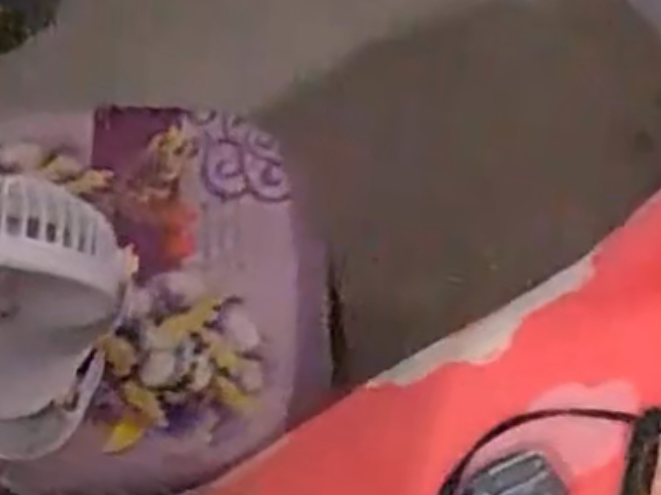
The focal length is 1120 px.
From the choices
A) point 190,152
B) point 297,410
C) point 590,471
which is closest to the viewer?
point 590,471

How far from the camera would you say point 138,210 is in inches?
31.21

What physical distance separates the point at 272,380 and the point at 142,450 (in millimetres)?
97

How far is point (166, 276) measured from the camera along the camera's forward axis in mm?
778

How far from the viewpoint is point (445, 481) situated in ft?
2.111

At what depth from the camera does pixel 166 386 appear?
29.22 inches

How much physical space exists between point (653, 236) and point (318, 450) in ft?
0.818

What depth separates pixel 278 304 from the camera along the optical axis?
0.764 m

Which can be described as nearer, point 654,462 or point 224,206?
point 654,462

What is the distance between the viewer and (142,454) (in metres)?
0.716

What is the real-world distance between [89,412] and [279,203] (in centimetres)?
19.6

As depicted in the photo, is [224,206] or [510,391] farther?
[224,206]

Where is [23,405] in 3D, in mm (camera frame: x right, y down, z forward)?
(-194, 100, 701)

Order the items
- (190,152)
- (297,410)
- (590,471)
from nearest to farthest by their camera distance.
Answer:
1. (590,471)
2. (297,410)
3. (190,152)

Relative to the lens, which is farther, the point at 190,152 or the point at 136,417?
the point at 190,152

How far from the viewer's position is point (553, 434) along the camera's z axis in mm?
657

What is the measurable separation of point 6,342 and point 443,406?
271mm

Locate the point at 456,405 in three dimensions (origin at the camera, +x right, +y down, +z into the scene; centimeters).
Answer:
(7.6, 9.6, 67.2)

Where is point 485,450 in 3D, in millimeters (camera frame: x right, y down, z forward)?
(91, 119, 648)

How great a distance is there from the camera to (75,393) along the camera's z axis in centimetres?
73.1

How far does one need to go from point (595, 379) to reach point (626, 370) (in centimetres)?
1.9

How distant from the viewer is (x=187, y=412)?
73.2 centimetres

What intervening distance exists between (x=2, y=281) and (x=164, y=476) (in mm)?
165
